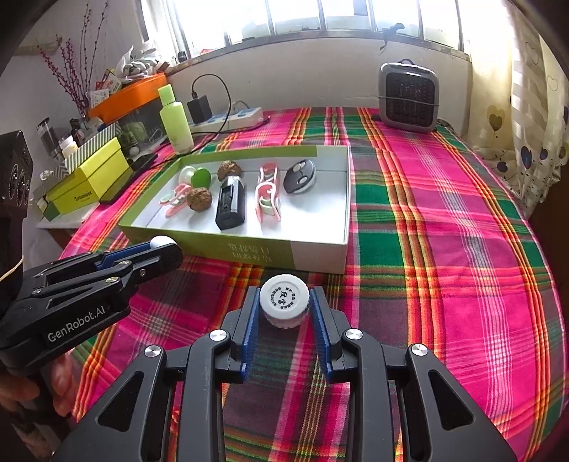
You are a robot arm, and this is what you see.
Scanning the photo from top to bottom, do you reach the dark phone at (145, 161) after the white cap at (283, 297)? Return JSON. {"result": "no"}
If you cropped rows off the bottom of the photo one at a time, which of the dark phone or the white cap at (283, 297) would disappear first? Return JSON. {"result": "the white cap"}
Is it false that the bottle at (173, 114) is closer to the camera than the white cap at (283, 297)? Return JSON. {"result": "yes"}
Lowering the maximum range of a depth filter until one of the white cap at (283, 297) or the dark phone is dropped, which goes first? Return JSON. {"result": "the dark phone"}
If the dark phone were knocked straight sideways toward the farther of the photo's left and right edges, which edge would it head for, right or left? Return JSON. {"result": "right"}
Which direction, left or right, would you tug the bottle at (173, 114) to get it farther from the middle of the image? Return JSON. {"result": "left"}
